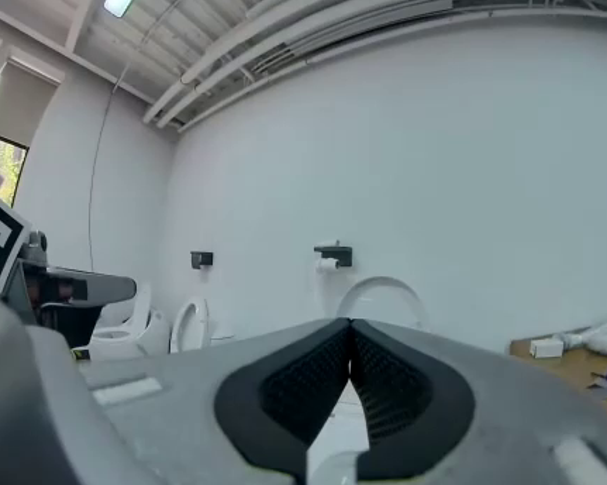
**Point to any distant lid.**
(380, 293)

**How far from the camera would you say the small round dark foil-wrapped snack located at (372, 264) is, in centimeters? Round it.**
small round dark foil-wrapped snack not found

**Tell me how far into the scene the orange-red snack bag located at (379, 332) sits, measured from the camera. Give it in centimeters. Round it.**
no orange-red snack bag visible

**What's the depth of the surface at (499, 147) in this frame, in centimeters? Round it.**
~65 cm

**What is the depth value of the surface at (473, 176), in centimeters? Round it.**
~72 cm

